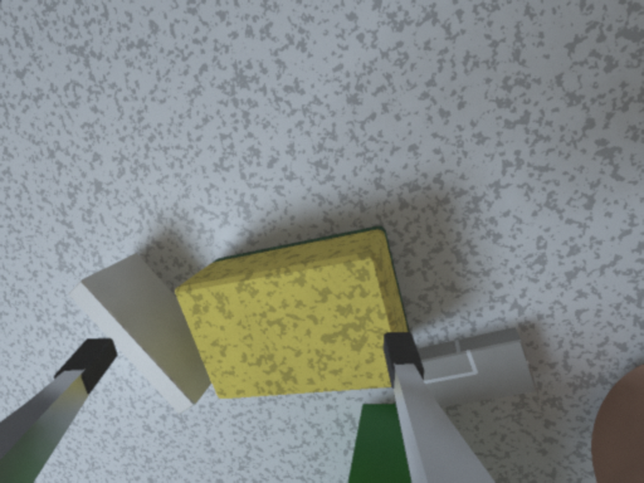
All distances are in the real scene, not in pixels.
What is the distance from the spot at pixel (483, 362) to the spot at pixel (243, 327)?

roughly 11 cm

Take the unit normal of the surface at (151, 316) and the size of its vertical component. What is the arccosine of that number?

roughly 90°

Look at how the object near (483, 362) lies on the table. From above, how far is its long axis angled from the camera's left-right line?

roughly 24°

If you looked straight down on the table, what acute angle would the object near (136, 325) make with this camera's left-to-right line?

roughly 50°

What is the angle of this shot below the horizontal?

roughly 67°

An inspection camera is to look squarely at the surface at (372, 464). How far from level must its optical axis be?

roughly 0°

